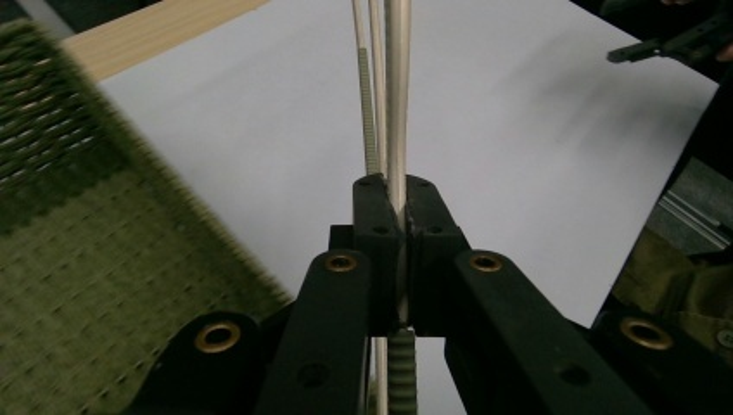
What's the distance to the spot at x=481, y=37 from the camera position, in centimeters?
50.5 cm

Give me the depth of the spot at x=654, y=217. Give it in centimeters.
121.7 cm

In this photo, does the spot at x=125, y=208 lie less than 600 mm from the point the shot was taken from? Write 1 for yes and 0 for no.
1

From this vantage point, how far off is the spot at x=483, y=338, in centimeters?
6.5 cm

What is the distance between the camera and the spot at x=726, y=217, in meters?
1.266 m

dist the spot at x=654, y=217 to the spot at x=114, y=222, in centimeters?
146.6 cm

